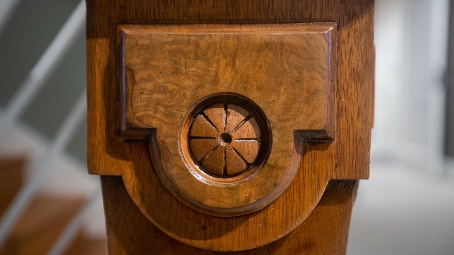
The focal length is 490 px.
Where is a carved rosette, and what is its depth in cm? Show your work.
Location: (226, 138)
Endpoints: (218, 183), (235, 95)
Apparent size = sqrt((235 - 218)**2 + (183 - 95)**2) = 90 px
Physical size ~ 5.2 cm
Distance = focal length * physical size / apparent size = 490 * 5.2 / 90 = 28.3 cm
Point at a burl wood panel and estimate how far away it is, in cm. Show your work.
Location: (235, 71)
Endpoints: (120, 113), (333, 91)
Apparent size = sqrt((333 - 120)**2 + (113 - 91)**2) = 214 px
Physical size ~ 12.1 cm
Distance = focal length * physical size / apparent size = 490 * 12.1 / 214 = 27.7 cm
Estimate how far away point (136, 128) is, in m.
0.285
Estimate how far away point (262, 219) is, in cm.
29.5
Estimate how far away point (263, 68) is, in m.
0.279
